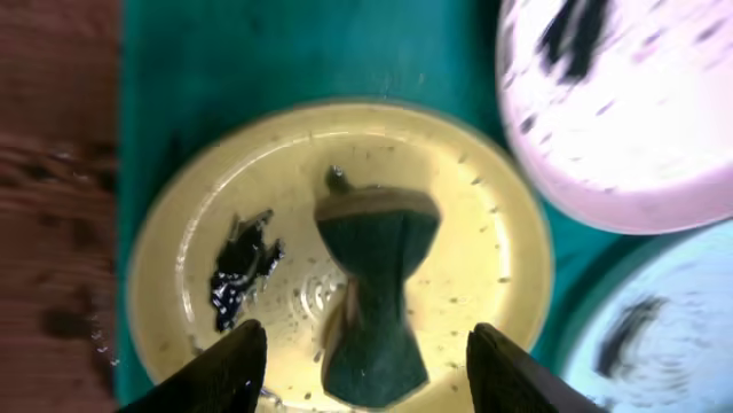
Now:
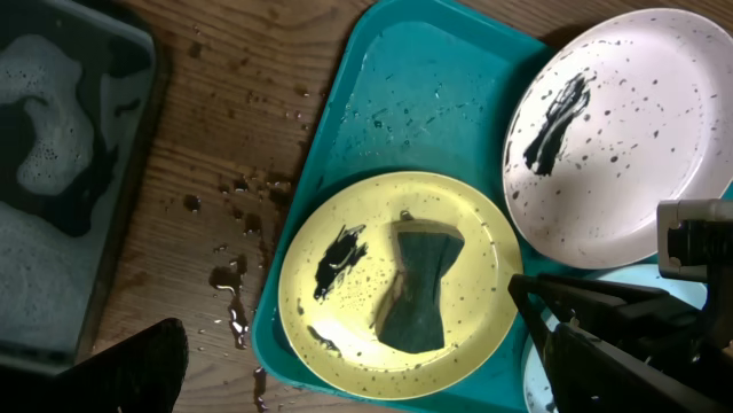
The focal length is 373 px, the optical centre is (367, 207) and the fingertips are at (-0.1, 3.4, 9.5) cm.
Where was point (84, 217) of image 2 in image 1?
out of view
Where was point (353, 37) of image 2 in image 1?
out of view
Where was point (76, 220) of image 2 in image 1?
out of view
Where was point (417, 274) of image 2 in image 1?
[365, 286]
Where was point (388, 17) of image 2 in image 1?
out of view
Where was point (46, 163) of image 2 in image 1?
out of view
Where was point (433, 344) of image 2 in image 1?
[410, 383]
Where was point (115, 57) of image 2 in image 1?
out of view
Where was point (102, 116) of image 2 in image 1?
out of view
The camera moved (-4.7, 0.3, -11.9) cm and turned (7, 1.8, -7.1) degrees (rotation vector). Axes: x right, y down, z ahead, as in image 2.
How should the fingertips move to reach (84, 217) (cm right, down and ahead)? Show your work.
Same point in image 1: out of view, so can't triangulate
Estimated depth: about 25.1 cm
Right of the camera: about -19.3 cm
Down from the camera: about 0.7 cm
From the fingertips = (right, down, depth) - fingertips = (-19.3, 0.7, 25.1) - (-0.1, 3.4, 9.5) = (-19.2, -2.7, 15.6) cm
Would closing now pinch that exact spot? no
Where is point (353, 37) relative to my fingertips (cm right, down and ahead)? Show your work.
Same point in image 1: out of view, so can't triangulate
Estimated depth: about 23.7 cm
Right of the camera = (x - centre x) * depth / focal length = (353 - 367) * 23.7 / 373 = -0.9 cm
Down from the camera = (y - centre y) * depth / focal length = (37 - 207) * 23.7 / 373 = -10.8 cm
From the fingertips = (right, down, depth) - fingertips = (-0.9, -10.8, 23.7) - (-0.1, 3.4, 9.5) = (-0.8, -14.2, 14.2) cm
Would closing now pinch that exact spot? no
